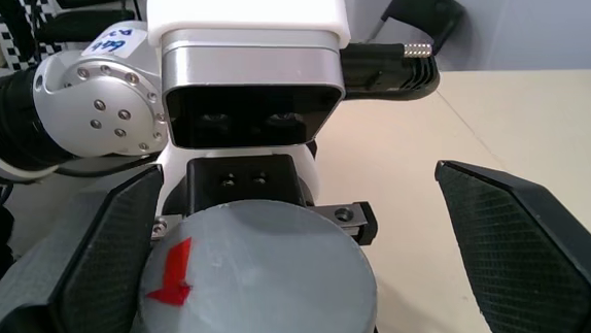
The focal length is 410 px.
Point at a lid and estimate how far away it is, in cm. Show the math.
Location: (256, 294)
Edges: (139, 301), (377, 301)
Span in pixels = 377 - 139 = 238 px
Physical span ≈ 4.5 cm
Distance = focal length * physical span / span in pixels = 410 * 4.5 / 238 = 7.8 cm
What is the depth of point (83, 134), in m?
0.21
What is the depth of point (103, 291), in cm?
6.6
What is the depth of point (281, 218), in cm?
9.3
